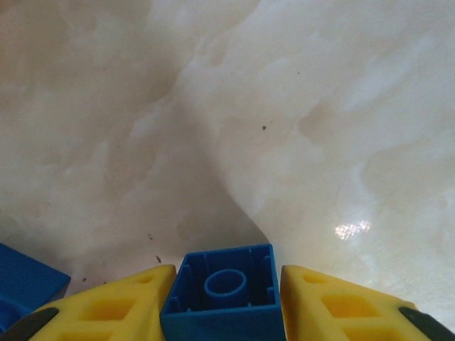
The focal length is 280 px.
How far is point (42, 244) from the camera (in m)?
0.107
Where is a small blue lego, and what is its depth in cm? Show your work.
Pixel: (223, 298)
Edge pixels: (164, 305), (278, 292)
Span in the image = sqrt((278 - 164)^2 + (305 - 292)^2) = 115 px
True span ≈ 3.0 cm
Distance from the camera = focal length * true span / span in the image = 280 * 3.0 / 115 = 7.3 cm
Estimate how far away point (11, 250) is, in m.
0.108
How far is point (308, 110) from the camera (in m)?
0.086
